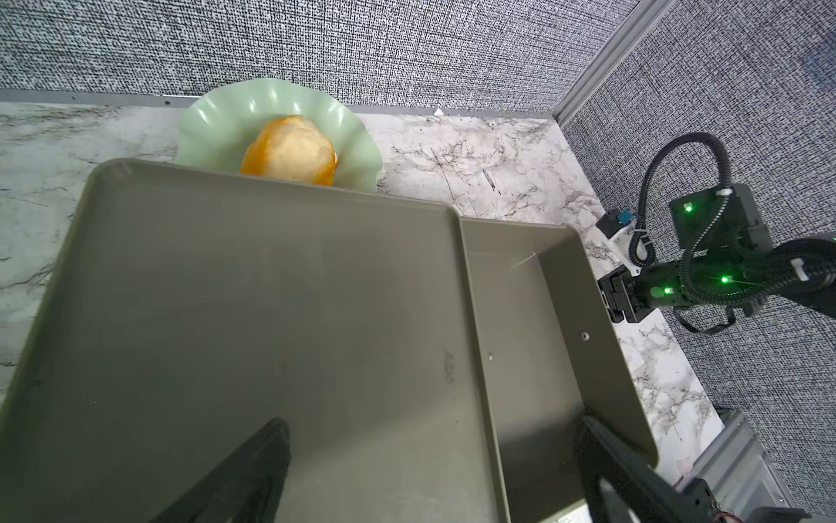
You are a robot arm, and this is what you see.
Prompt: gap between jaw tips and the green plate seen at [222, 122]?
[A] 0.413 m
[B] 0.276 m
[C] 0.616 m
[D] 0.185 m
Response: A

